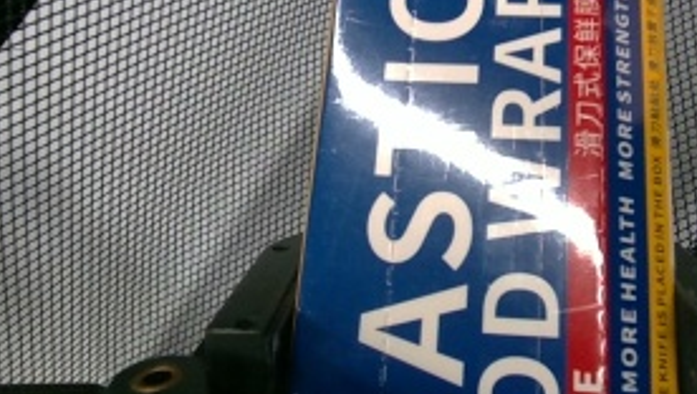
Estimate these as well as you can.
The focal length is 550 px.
* **can see the box:** True.
